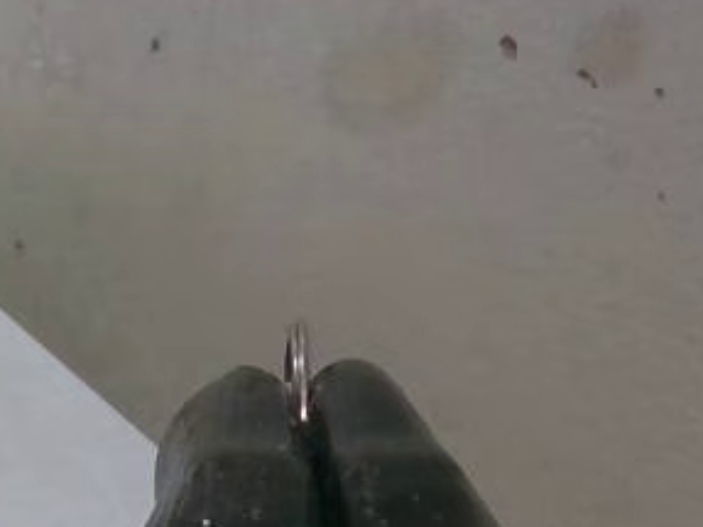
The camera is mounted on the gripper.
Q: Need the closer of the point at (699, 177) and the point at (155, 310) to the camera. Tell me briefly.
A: That's the point at (699, 177).
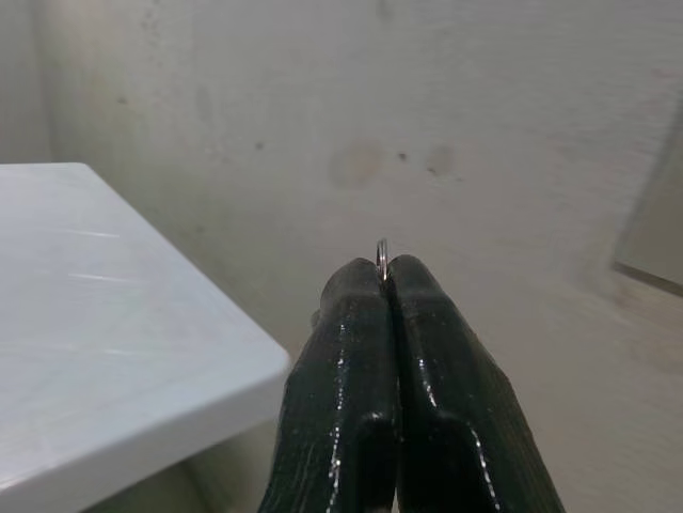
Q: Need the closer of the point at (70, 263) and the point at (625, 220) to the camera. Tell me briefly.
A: That's the point at (625, 220).
